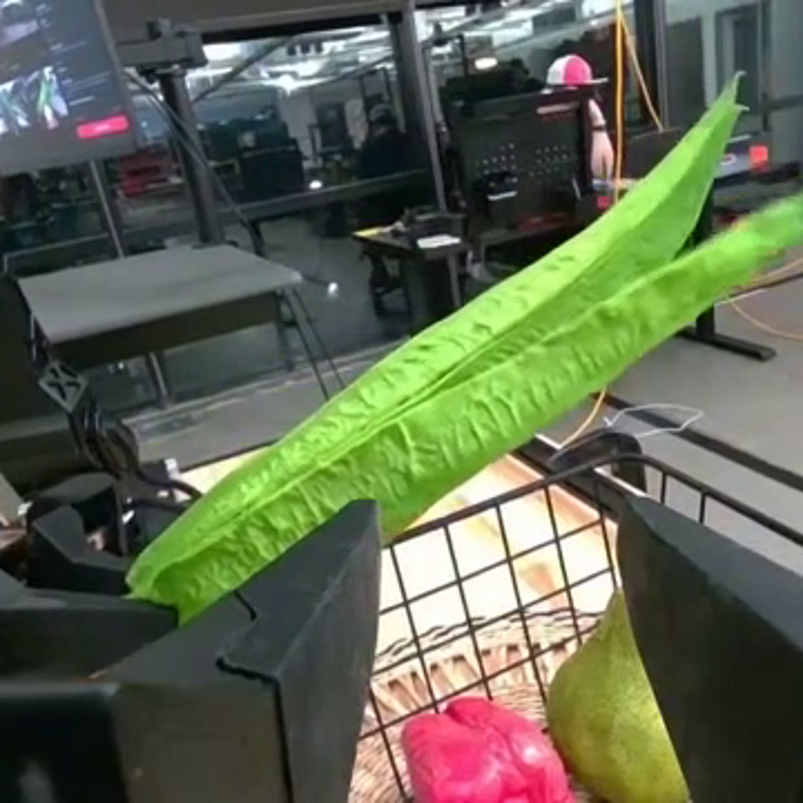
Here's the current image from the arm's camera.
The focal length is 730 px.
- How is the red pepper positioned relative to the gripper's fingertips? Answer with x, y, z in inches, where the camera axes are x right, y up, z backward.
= (0.2, -5.1, -7.6)
